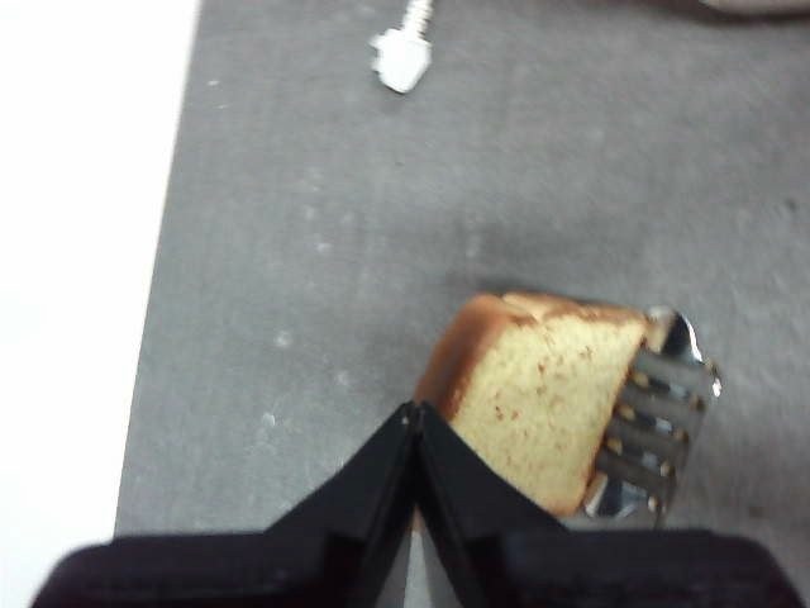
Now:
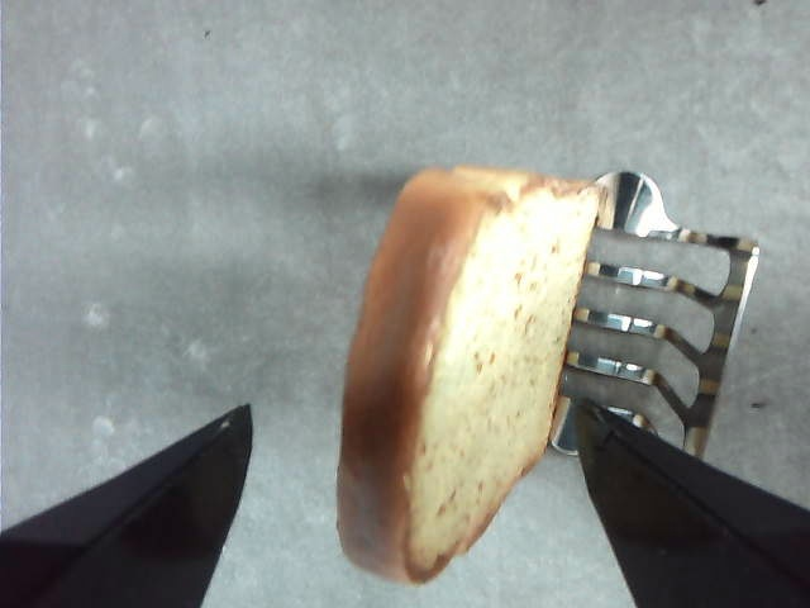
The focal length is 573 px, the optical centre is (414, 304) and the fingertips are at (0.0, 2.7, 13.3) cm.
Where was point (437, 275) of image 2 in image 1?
[471, 354]
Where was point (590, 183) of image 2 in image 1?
[636, 313]
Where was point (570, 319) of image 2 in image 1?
[610, 412]
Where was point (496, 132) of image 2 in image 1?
[580, 263]
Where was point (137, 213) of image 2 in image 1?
[325, 275]
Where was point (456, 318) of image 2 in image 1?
[479, 381]
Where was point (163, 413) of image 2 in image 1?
[310, 419]
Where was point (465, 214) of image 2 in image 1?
[494, 323]
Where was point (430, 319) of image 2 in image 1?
[462, 377]
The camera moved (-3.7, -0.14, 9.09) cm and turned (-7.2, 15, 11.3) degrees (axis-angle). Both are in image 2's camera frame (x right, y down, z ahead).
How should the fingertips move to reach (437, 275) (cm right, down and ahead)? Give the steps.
Match in image 1: (471, 354)
Lens distortion: small
Without the rotation = (471, 354) rotated by (7.2, -15, -11.3) degrees = (322, 285)
Disparity in x = 322 - 437 = -115 px
Pixels from centre = 322 - 414 = -92 px
Depth = (focal length * move right - pixels from centre * move ahead) / disparity = (573 * (-3.7) - (-92) * 9.09) / (-115) = (-2120.1 - (-836.28)) / (-115) = -1283.82 / (-115) = 11.2 cm
Right of the camera = (x - centre x) * depth / focal length = (437 - 414) * 11.2 / 573 = 0.4 cm
Down from the camera = (y - centre y) * depth / focal length = (275 - 304) * 11.2 / 573 = -0.6 cm
Offset = (right, down, depth) - fingertips = (0.4, -0.6, 11.2) - (0.0, 2.7, 13.3) = (0.4, -3.3, -2.1) cm
Between the fingers? no
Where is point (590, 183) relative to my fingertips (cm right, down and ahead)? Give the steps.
Match in image 1: (636, 313)
Lens distortion: small
Without the rotation = (636, 313) rotated by (7.2, -15, -11.3) degrees = (469, 215)
Disparity in x = 469 - 590 = -121 px
Pixels from centre = 469 - 414 = 55 px
Depth = (focal length * move right - pixels from centre * move ahead) / disparity = (573 * (-3.7) - 55 * 9.09) / (-121) = (-2120.1 - 499.95) / (-121) = -2620.05 / (-121) = 21.7 cm
Right of the camera = (x - centre x) * depth / focal length = (590 - 414) * 21.7 / 573 = 6.7 cm
Down from the camera = (y - centre y) * depth / focal length = (183 - 304) * 21.7 / 573 = -4.6 cm
Offset = (right, down, depth) - fingertips = (6.7, -4.6, 21.7) - (0.0, 2.7, 13.3) = (6.7, -7.3, 8.4) cm
Between the fingers? no
